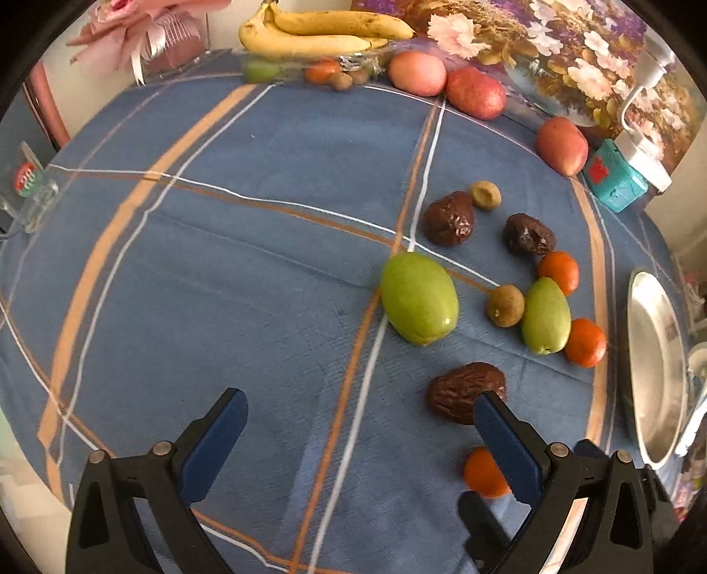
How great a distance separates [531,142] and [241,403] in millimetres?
408

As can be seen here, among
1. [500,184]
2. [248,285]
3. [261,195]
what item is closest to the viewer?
[248,285]

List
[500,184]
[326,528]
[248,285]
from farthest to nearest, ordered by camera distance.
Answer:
[500,184]
[248,285]
[326,528]

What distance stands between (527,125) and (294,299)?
401 mm

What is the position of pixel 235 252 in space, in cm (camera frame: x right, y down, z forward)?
(-7.5, -3.5, 15.2)

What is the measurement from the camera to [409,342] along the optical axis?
146 mm

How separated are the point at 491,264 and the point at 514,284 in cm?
2.2

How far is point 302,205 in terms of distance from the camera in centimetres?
16.7

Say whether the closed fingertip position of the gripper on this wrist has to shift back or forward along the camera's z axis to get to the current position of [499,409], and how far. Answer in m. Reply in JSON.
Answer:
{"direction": "back", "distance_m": 0.045}

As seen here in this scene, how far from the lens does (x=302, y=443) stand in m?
0.123

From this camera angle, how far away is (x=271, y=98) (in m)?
0.212

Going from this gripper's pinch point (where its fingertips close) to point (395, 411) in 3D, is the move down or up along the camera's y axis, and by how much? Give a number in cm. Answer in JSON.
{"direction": "down", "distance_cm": 1.8}

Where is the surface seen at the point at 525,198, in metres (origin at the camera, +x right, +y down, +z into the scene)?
(0.153, -0.102, 0.199)

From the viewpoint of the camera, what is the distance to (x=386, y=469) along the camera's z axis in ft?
0.403

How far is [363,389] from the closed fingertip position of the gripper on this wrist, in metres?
0.009

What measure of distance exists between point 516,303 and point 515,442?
0.097 metres

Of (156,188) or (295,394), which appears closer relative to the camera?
(295,394)

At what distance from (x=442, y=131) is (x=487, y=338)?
20.3cm

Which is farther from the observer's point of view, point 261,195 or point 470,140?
point 470,140

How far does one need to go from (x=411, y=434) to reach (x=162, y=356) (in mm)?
146

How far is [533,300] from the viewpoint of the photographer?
14.3 centimetres

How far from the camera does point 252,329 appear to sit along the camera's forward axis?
0.139 meters

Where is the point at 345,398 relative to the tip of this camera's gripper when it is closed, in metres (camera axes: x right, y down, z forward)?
(-0.006, 0.011, 0.003)

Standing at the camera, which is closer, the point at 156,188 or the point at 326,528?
the point at 326,528

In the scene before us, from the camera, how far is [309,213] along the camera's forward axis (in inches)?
6.53

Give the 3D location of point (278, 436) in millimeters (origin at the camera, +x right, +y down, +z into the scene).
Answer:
(-40, 64, 123)

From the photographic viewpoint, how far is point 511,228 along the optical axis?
165mm
